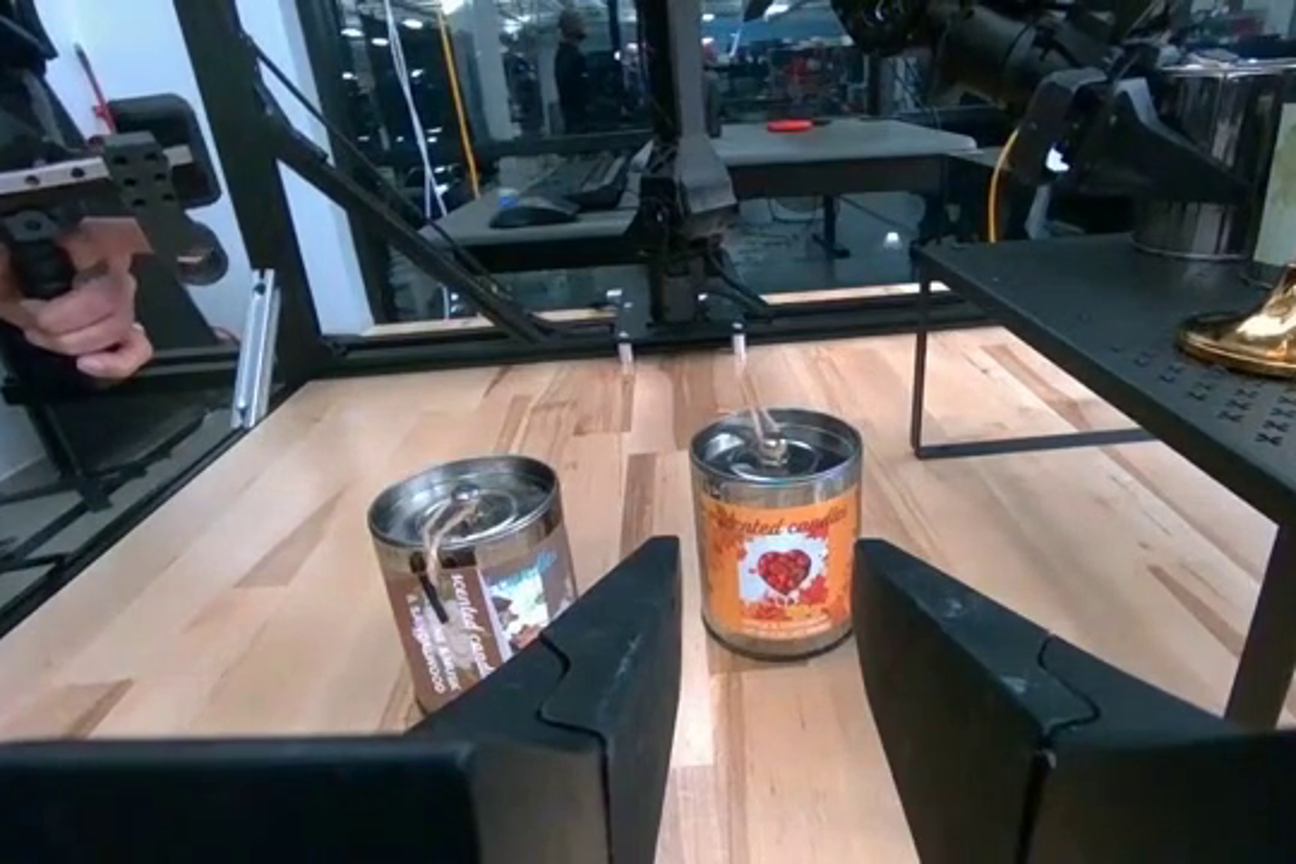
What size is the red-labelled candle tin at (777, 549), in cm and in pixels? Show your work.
True size ≈ 11.3 cm
Opposite edges: (777, 411), (777, 658)
Size in the image = 658 - 411 = 247 px
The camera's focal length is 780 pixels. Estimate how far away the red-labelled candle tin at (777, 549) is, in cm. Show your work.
Depth = focal length * true size / size in the image = 780 * 11.3 / 247 = 35.7 cm
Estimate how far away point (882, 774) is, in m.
0.291
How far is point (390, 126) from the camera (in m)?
3.243
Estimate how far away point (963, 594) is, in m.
0.085
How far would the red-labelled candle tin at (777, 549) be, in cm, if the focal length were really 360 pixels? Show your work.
Depth = focal length * true size / size in the image = 360 * 11.3 / 247 = 16.5 cm
